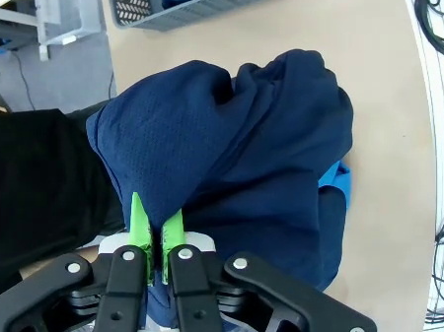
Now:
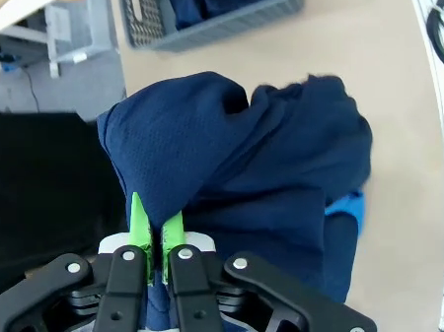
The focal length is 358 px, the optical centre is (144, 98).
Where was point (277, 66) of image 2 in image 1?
[263, 44]
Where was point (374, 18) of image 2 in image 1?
out of view
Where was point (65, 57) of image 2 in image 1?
[54, 40]
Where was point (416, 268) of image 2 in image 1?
[404, 249]
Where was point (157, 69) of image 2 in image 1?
[144, 49]
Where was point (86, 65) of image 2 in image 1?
[75, 47]
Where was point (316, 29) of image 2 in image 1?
[302, 7]
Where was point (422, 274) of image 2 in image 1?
[410, 255]
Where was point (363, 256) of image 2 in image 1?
[350, 236]
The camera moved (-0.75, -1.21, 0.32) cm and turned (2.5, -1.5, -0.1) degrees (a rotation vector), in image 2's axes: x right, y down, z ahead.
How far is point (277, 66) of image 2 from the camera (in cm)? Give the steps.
In image 1: (263, 44)
Lens distortion: too large to triangulate
Estimated depth: about 58.9 cm
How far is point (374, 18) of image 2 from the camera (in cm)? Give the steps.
In image 1: out of view, so can't triangulate
Estimated depth: about 48.8 cm
